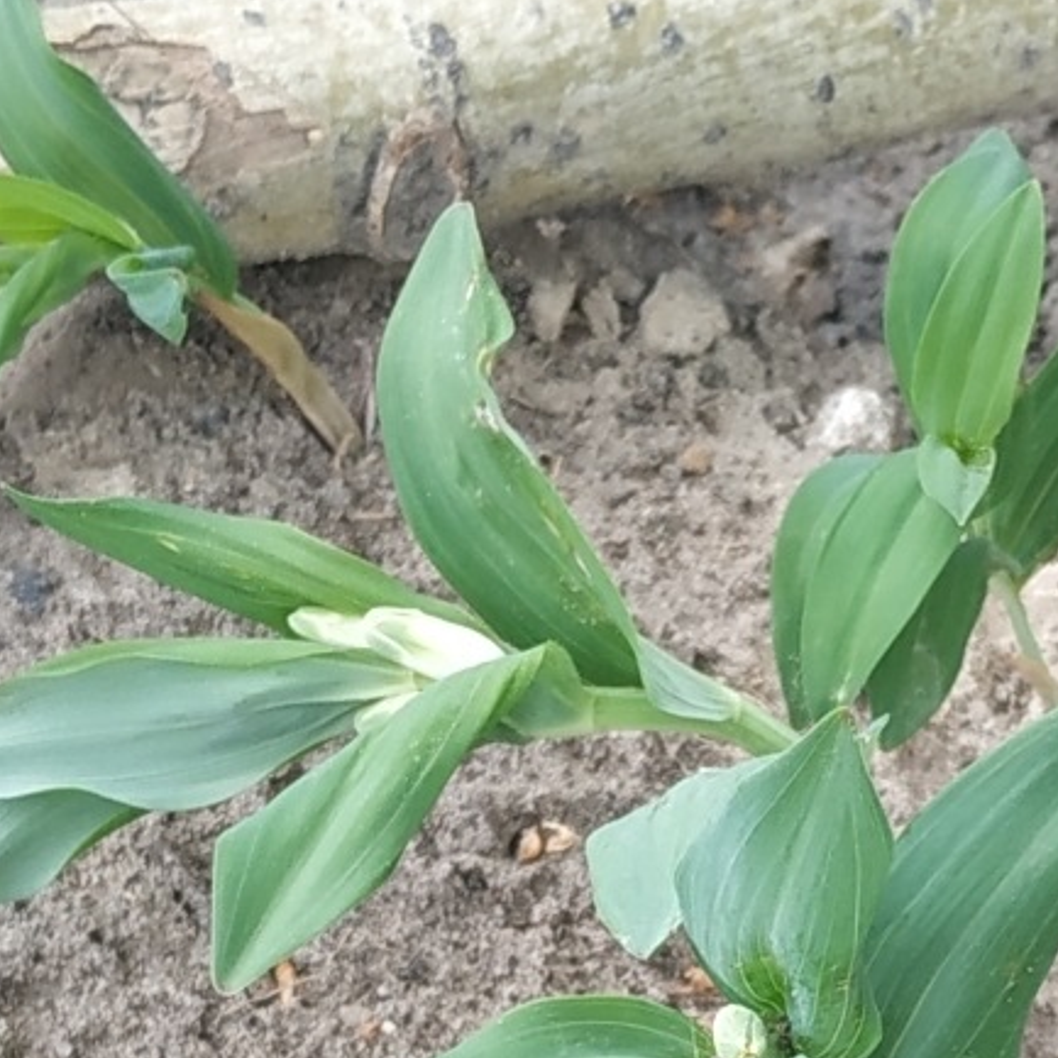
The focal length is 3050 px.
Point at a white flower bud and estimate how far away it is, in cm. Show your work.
Pixel: (399, 638)
Edges: (289, 619), (504, 653)
Apparent size = √((504 − 289)² + (653 − 619)²) = 218 px
Physical size ≈ 3.1 cm
Distance from the camera = focal length × physical size ÷ apparent size = 3050 × 3.1 ÷ 218 = 43.4 cm
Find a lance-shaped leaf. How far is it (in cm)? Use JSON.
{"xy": [142, 719], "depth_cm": 42.8}
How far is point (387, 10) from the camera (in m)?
0.55
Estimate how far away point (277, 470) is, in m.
0.55
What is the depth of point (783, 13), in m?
0.56
